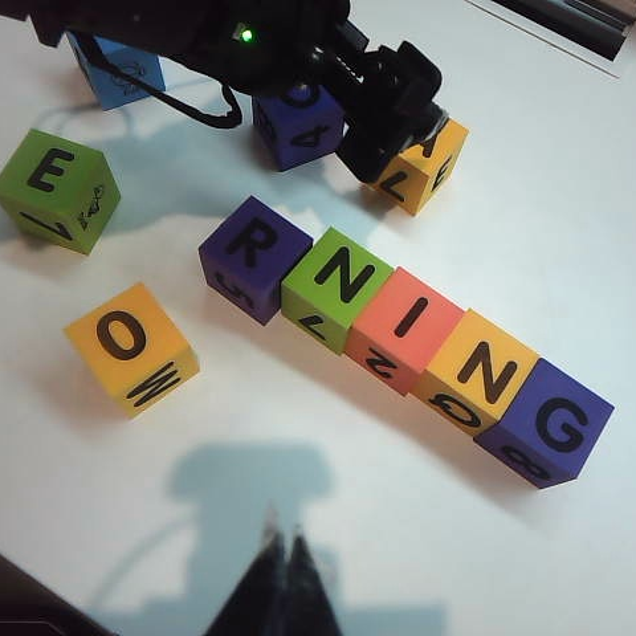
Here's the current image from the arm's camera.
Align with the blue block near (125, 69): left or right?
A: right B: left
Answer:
B
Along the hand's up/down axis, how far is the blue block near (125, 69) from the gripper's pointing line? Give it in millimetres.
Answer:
6 mm up.
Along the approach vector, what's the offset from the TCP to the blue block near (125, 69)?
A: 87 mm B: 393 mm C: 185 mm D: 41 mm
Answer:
B
